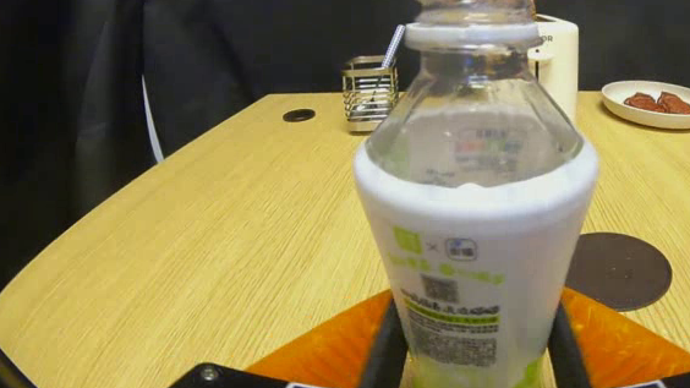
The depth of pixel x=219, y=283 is 29.3 centimetres.
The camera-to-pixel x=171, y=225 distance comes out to 37.6 centimetres.
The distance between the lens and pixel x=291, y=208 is 37.2 centimetres.
